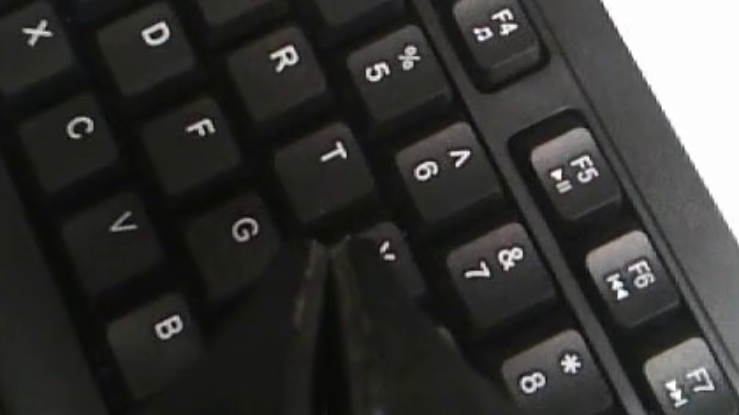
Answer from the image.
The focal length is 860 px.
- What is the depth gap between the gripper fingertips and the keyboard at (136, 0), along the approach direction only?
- 53 mm.
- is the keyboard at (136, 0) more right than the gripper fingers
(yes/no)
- No.
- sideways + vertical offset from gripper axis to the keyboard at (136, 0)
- Left: 34 mm, then up: 36 mm.
